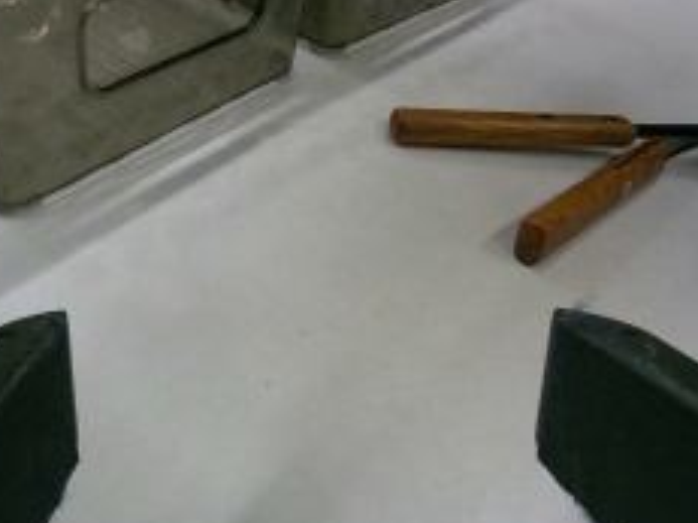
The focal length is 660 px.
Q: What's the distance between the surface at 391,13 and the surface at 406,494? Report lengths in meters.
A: 0.246 m
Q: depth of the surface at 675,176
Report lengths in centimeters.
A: 29.5 cm
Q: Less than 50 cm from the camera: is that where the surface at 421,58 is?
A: Yes
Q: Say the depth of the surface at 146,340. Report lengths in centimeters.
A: 17.9 cm
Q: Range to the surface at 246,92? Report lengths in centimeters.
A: 27.2 cm
